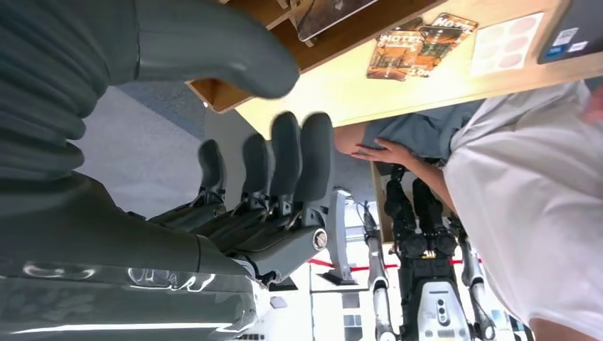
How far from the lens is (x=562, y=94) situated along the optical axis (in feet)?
1.838
